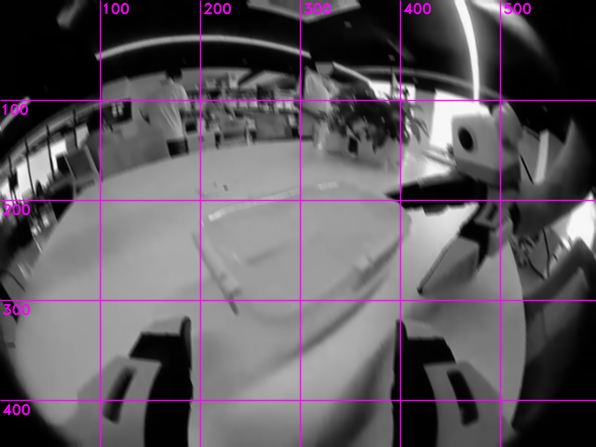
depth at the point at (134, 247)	209 mm.
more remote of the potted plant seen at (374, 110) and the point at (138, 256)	The potted plant seen at (374, 110).
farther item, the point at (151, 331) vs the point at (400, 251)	The point at (400, 251).
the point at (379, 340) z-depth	133 mm.
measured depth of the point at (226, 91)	3812 mm.
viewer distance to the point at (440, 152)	3575 mm.
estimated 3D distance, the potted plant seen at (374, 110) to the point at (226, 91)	4895 mm.
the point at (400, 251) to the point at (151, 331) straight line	276 mm.
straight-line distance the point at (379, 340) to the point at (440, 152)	5237 mm.
